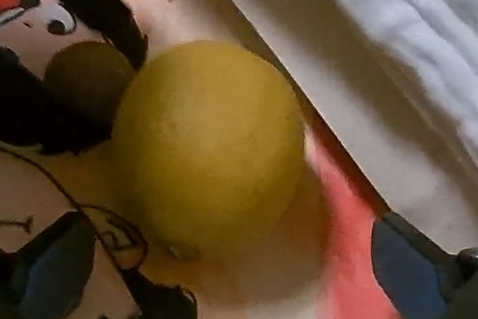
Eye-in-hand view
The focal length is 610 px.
Input: If every pixel's x is replaced by image width minus x, does the lemon then sit to the left or right of the brown fruit at (85, 76)?
A: left
B: right
Output: A
Input: Scanning the photo from top to bottom, do you reach the brown fruit at (85, 76) after the lemon?
A: yes
B: no
Output: B
Input: From the camera's view, to catch the brown fruit at (85, 76) before it topples sideways into the lemon, put the support on its right or left side?
A: right
B: left
Output: A
